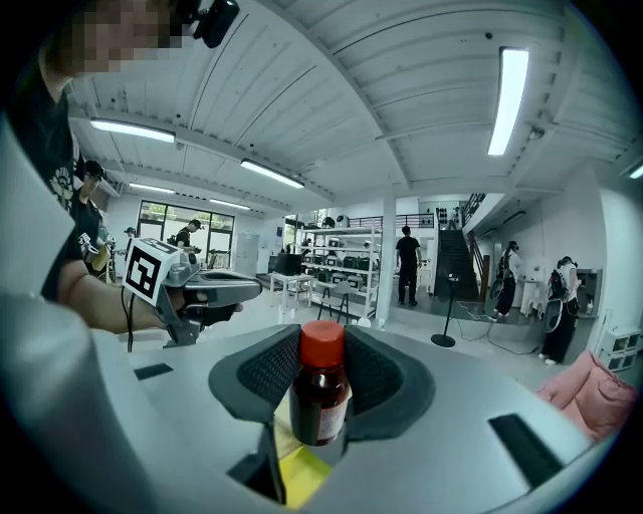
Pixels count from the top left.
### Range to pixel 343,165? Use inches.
100.4 in

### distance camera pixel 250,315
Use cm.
276.8 cm

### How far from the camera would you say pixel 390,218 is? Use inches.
117.8 in

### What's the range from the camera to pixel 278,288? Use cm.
491.6 cm

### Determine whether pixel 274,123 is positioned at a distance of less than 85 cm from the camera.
no

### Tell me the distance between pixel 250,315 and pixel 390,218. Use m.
3.480 m

